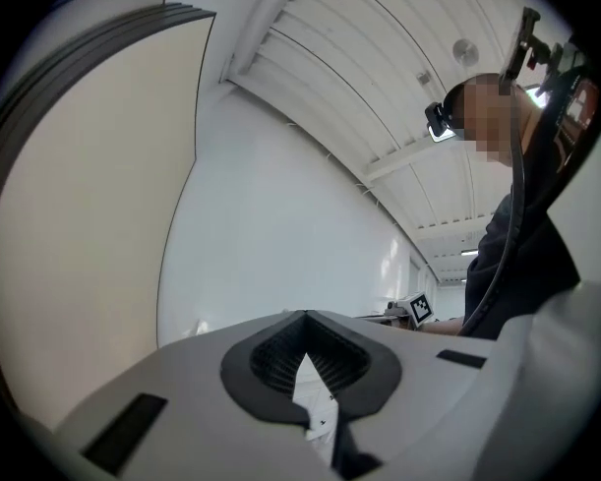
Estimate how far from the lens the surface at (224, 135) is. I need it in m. The depth is 1.010 m.
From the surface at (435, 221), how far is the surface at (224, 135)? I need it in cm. approx 354.8 cm
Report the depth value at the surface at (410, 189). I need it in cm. The depth is 190.1 cm.
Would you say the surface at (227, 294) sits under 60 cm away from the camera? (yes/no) No
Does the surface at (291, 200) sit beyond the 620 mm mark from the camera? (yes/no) Yes
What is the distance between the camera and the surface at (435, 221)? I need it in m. About 2.308 m from the camera.
